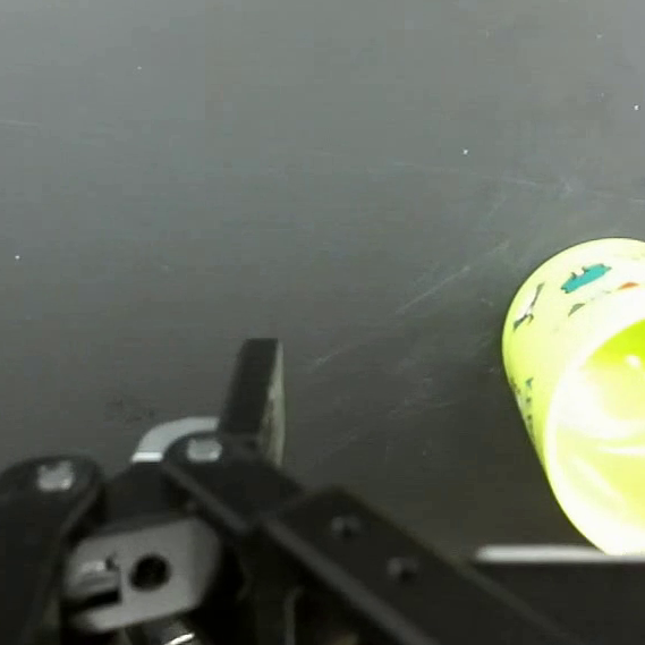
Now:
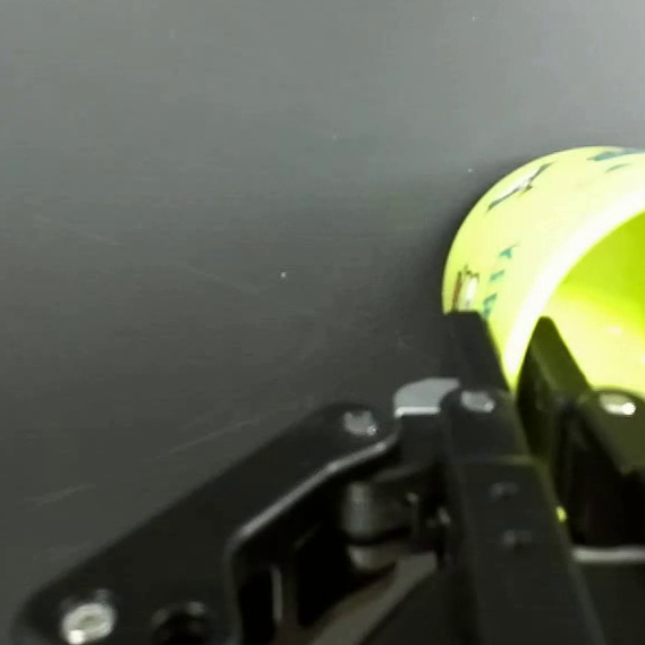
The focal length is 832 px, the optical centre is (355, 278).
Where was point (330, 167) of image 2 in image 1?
[487, 58]
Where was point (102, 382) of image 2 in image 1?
[340, 266]
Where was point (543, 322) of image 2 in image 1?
moved
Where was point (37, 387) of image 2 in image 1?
[292, 279]
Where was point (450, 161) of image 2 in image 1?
[582, 32]
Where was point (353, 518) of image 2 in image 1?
on the gripper
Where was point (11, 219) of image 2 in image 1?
[251, 153]
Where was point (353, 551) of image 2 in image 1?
on the gripper
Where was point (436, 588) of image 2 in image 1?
on the gripper
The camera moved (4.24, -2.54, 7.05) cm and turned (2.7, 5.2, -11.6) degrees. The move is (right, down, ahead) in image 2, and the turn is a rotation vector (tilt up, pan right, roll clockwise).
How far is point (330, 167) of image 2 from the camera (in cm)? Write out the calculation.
In image 1: (487, 58)
Lens distortion: small
Corrected for the turn = (487, 58) rotated by (-2.7, -5.2, 11.6) degrees = (447, 124)
Parallax in x = 447 − 330 = 117 px
Pixels from centre = 447 − 355 = 92 px
Depth = (focal length × move right − pixels from centre × move ahead) / parallax = (832 × 4.24 − 92 × 7.05) / 117 = (3527.68 − 648.6) / 117 = 2879.08 / 117 = 24.6 cm
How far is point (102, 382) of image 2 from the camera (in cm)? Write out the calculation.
In image 1: (340, 266)
Lens distortion: small
Corrected for the turn = (340, 266) rotated by (-2.7, -5.2, 11.6) degrees = (263, 295)
Parallax in x = 263 − 102 = 161 px
Pixels from centre = 263 − 355 = -92 px
Depth = (focal length × move right − pixels from centre × move ahead) / parallax = (832 × 4.24 − (-92) × 7.05) / 161 = (3527.68 − (-648.6)) / 161 = 4176.28 / 161 = 25.9 cm
